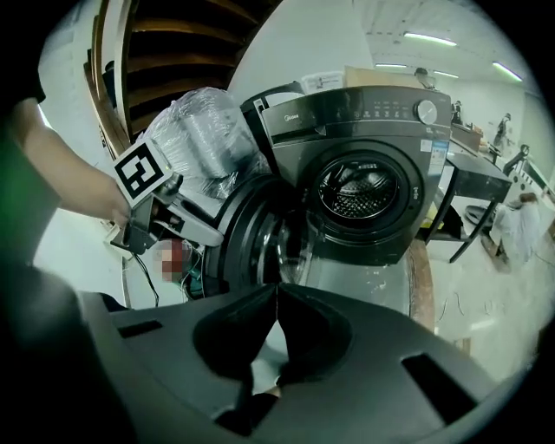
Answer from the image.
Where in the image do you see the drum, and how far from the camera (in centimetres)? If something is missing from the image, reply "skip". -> (357, 188), 79.8 cm
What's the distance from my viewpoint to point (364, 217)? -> 58.5 cm
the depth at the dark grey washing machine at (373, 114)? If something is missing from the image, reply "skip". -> 23.7 cm
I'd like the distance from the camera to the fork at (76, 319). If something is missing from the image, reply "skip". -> skip
